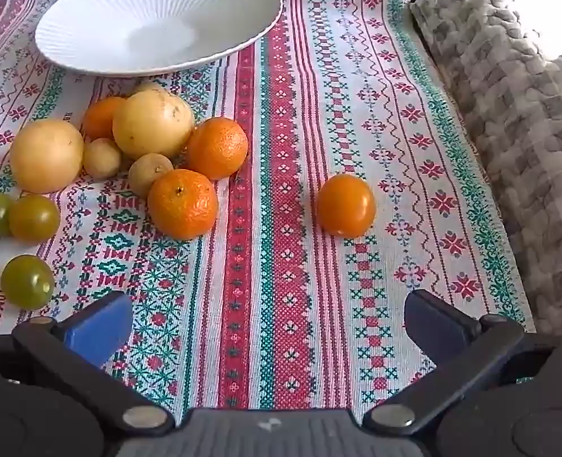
**Question:** Is point x=255, y=160 farther from the camera than point x=488, y=368? Reply YES or NO.
**Answer:** YES

**Question:** Pick the farther one: point x=77, y=30 or point x=285, y=310.
**Answer:** point x=77, y=30

**Question:** Less than 20 centimetres from the camera: is that where point x=424, y=307 is? Reply YES or NO.
**Answer:** YES

**Question:** what's the real distance point x=77, y=30 to point x=488, y=368
Say it as you would aloud.
**Answer:** thirty-eight centimetres

**Question:** How far is point x=305, y=120 from me, looking through this camera? Say it as you would aloud.
**Answer:** twenty-nine centimetres

**Question:** Does point x=537, y=352 fall at a range of less than 17 centimetres from the camera? Reply YES or NO.
**Answer:** YES

